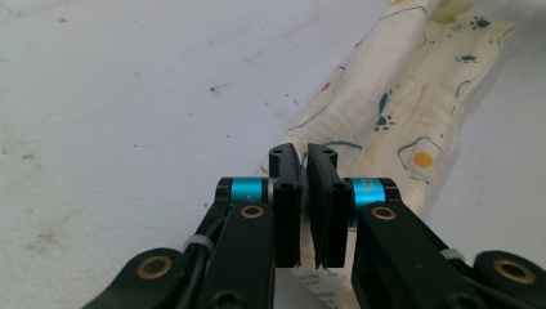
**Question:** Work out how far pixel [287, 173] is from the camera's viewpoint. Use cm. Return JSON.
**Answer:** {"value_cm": 8.7}

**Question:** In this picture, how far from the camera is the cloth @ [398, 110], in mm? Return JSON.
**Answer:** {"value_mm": 200}

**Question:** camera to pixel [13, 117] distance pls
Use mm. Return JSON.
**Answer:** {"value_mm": 171}

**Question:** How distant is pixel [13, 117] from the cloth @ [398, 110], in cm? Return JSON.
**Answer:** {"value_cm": 25.2}

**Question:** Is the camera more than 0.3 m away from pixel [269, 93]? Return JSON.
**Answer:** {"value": false}

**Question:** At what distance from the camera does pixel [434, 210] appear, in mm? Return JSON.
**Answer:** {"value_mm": 157}

